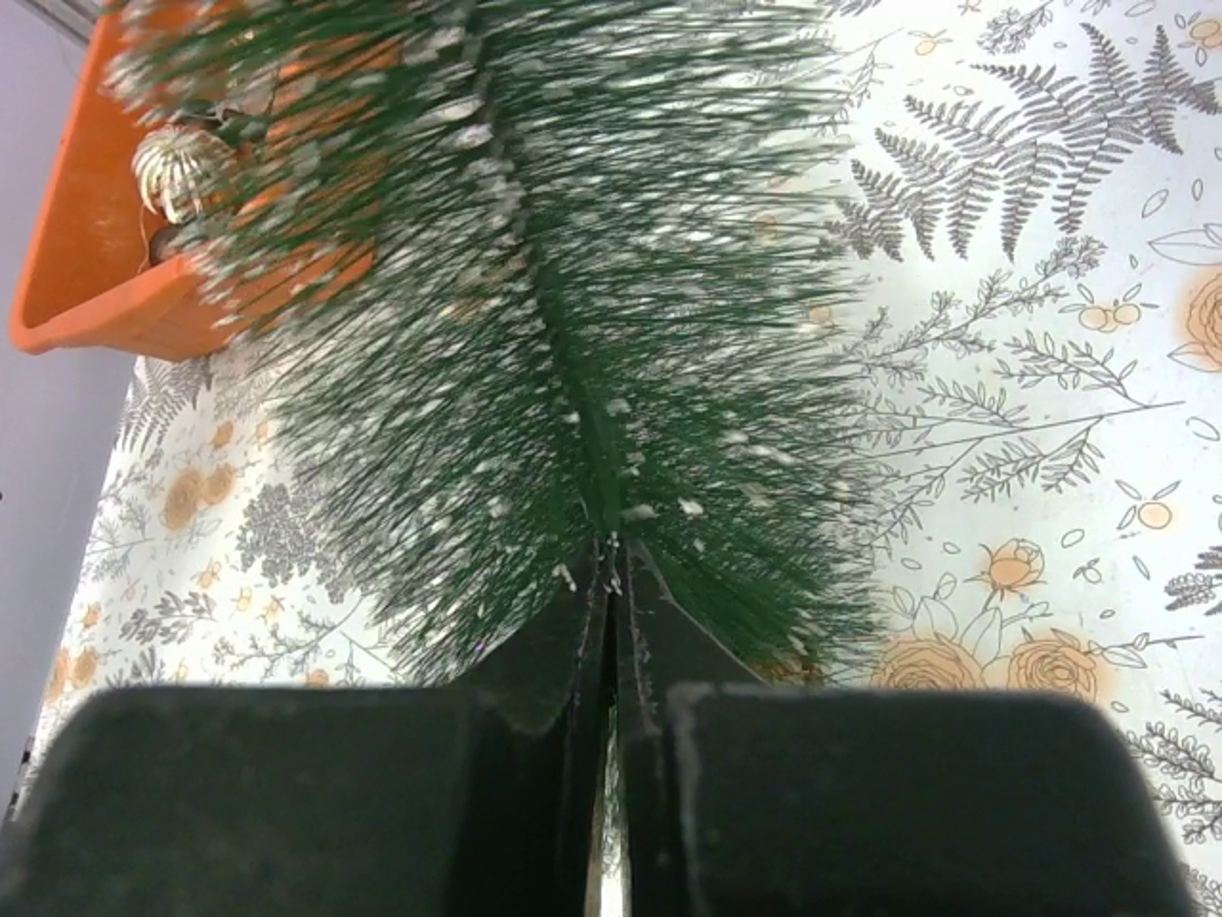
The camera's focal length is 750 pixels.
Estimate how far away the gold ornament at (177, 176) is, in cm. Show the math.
Physical size: about 7.2 cm
Edges: (156, 210), (206, 131)
Size in the image = sqrt((206 - 156)^2 + (210 - 131)^2) = 93 px
Depth = focal length * physical size / size in the image = 750 * 7.2 / 93 = 58.1 cm
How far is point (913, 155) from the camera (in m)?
0.333
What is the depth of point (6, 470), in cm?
61.5
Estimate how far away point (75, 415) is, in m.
0.663
